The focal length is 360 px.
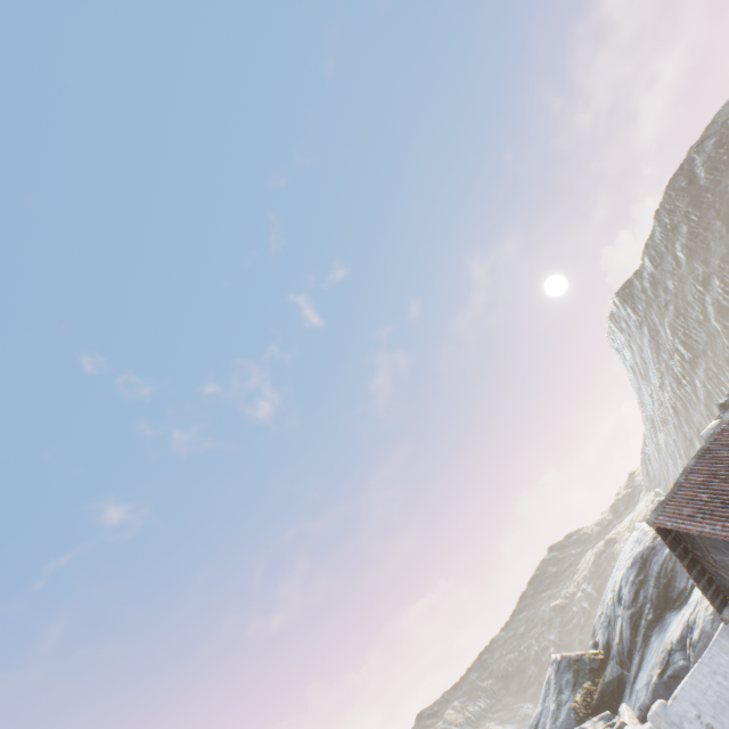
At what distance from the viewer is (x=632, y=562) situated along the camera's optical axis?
26406 mm

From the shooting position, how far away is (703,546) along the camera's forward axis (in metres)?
12.2

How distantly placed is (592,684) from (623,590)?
6.40 metres

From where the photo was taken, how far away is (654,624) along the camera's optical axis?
22.7m

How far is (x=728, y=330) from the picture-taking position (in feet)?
246

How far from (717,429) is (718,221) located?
95414mm

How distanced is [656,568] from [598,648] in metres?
9.67

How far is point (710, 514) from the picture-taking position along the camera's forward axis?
11430 millimetres

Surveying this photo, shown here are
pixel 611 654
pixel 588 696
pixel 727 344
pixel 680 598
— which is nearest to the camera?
pixel 680 598

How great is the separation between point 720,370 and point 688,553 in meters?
91.1

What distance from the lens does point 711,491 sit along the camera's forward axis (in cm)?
1209

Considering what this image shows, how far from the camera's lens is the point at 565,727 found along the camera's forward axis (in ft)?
71.8

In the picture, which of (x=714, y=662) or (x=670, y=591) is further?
(x=670, y=591)

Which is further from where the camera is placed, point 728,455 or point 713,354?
point 713,354

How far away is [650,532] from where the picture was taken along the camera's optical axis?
27.3 metres

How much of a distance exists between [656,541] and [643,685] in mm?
9638

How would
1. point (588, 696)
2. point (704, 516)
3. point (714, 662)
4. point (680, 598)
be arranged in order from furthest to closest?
point (588, 696)
point (680, 598)
point (714, 662)
point (704, 516)

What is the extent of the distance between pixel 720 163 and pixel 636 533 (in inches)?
3658

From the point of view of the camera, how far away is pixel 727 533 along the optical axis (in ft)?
34.8

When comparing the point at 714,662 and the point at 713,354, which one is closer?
the point at 714,662

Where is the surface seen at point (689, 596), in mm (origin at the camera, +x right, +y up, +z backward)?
(19182, -13673, -21500)

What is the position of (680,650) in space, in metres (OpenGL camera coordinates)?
(15.96, -14.47, -18.41)

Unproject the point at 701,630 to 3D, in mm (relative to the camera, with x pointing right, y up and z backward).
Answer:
(14169, -11196, -15344)
